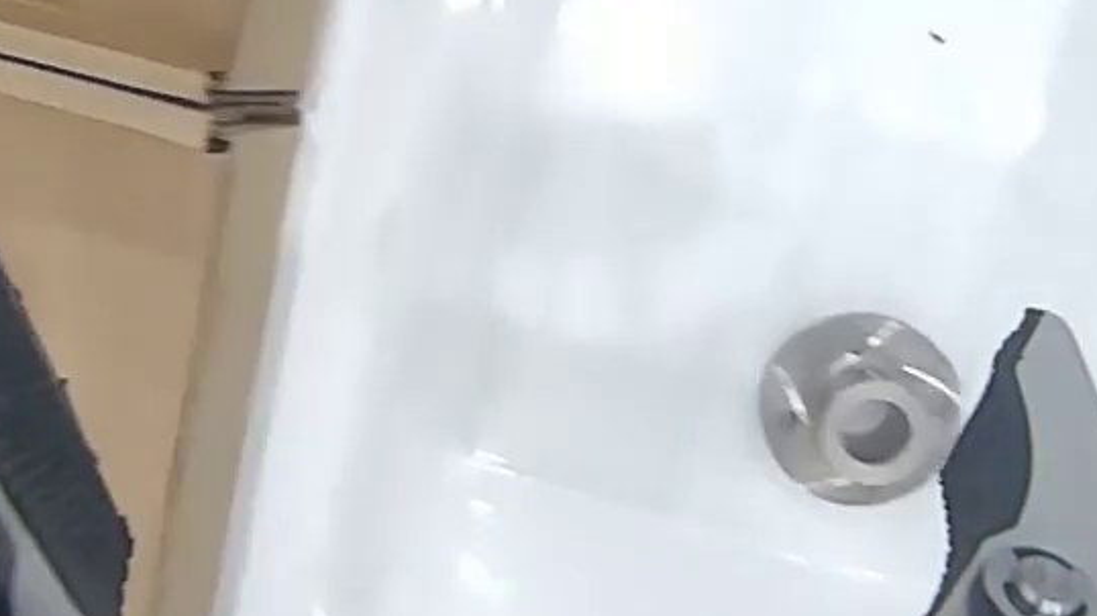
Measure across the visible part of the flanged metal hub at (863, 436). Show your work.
True size ≈ 5.4 cm
Edges: (849, 315), (872, 505)
Size in the image = √((872 - 849)² + (505 - 315)²) = 191 px
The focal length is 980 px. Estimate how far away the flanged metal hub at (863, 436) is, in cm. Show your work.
Distance from the camera = focal length · true size / size in the image = 980 · 5.4 / 191 = 27.7 cm
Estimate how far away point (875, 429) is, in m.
0.267
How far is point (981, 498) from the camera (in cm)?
10.0
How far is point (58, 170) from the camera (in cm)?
30.1
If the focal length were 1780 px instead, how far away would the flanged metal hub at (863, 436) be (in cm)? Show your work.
Distance from the camera = focal length · true size / size in the image = 1780 · 5.4 / 191 = 50.3 cm
